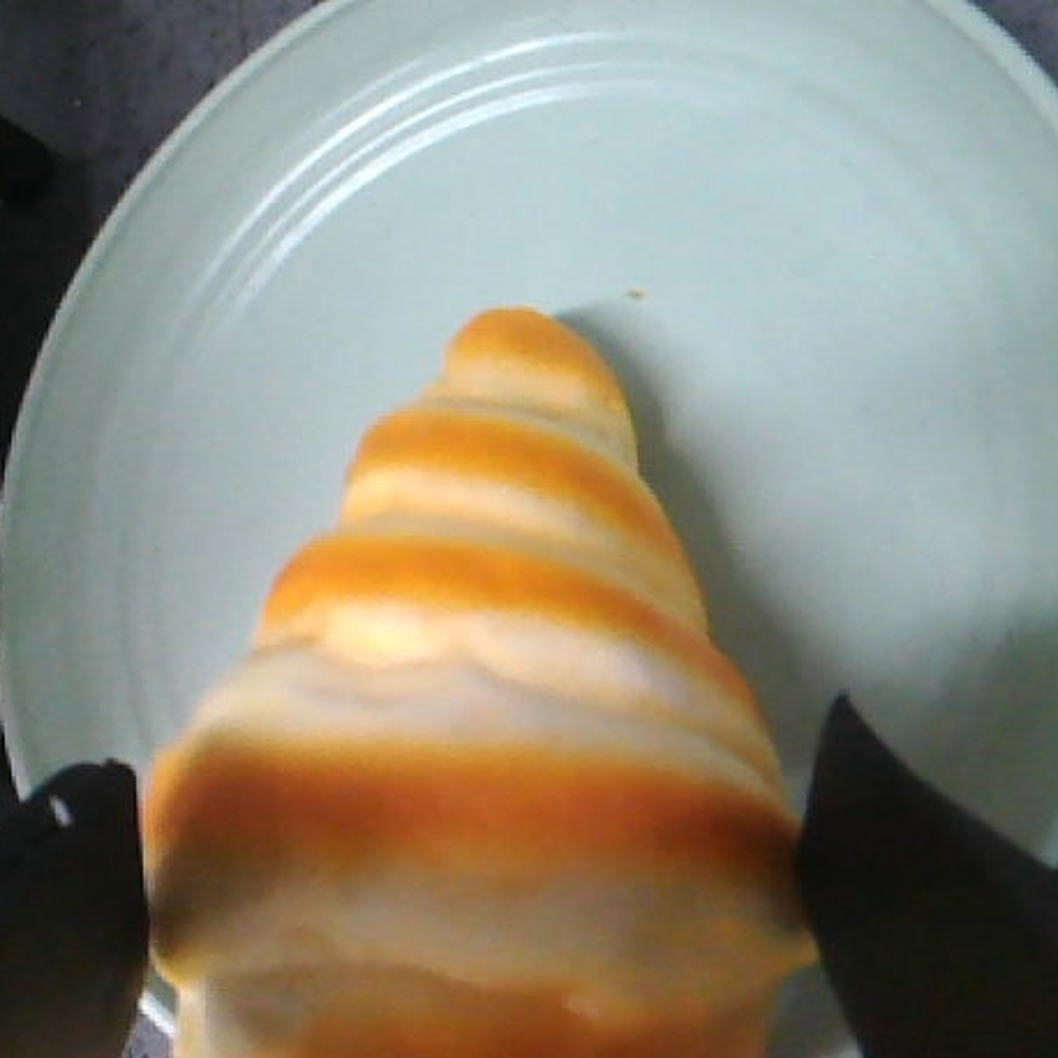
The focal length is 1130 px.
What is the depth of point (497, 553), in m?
0.135
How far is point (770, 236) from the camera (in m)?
0.183
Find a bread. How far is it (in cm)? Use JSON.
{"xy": [467, 832], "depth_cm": 10.9}
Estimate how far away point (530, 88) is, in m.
0.205
